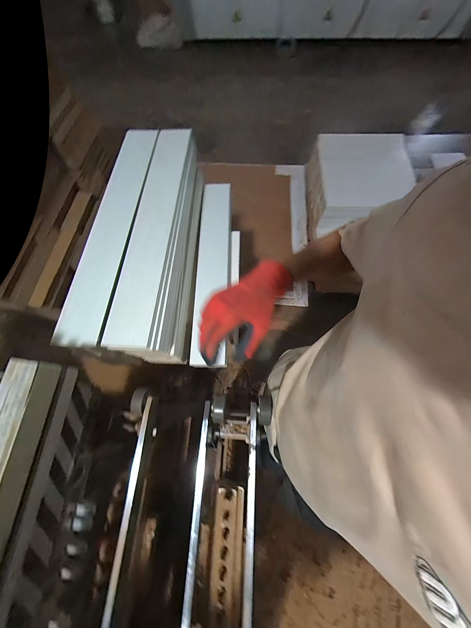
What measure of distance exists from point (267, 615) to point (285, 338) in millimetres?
1134

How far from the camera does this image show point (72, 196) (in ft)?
4.237

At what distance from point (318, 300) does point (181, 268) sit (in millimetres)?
1065

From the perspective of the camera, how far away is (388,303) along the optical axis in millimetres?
222

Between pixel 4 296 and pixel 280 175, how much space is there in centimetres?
192.4

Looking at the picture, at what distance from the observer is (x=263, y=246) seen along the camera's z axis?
63.46 inches

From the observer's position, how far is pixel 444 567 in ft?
0.504

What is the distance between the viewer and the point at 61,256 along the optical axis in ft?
4.273

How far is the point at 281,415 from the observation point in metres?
0.412

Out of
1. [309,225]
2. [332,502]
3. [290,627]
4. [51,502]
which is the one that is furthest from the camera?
[309,225]

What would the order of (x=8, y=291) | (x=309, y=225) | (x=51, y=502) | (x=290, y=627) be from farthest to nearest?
(x=309, y=225) > (x=8, y=291) > (x=290, y=627) > (x=51, y=502)

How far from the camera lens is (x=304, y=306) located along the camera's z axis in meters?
1.382

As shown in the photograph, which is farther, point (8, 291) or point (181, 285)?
point (8, 291)

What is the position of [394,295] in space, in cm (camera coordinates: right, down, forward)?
(15.4, -1.8, 21.6)

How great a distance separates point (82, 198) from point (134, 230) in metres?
1.255

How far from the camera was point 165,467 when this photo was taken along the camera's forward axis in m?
0.790

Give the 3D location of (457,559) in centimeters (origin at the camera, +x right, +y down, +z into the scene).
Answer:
(14.5, 16.0, 14.5)

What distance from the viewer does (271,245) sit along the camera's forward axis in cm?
162.4

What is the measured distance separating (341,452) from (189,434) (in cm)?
77.4

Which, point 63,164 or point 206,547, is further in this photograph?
point 63,164

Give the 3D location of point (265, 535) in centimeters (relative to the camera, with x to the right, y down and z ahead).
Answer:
(11.4, 84.6, 85.1)

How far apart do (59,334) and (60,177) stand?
4.314 feet

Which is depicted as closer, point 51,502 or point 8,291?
point 51,502
